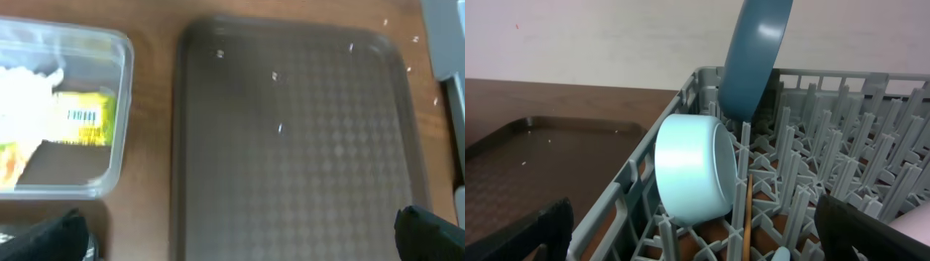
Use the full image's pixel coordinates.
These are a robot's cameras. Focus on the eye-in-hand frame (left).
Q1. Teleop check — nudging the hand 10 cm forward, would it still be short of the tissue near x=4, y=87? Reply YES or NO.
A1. YES.

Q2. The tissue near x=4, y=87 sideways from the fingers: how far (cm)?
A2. 23.1 left

